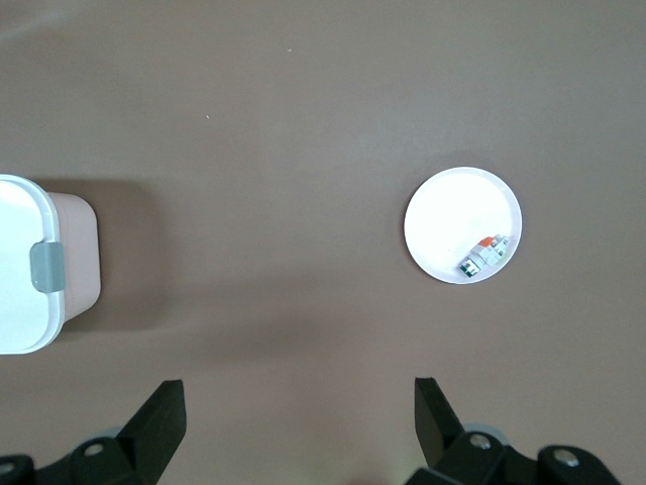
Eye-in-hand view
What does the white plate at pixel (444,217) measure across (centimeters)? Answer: 18.7 centimeters.
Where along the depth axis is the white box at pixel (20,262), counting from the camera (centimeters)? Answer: 49.9 centimeters.
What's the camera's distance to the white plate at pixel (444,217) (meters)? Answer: 0.628 meters.
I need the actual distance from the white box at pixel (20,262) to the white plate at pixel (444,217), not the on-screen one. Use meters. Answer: 0.602 meters.
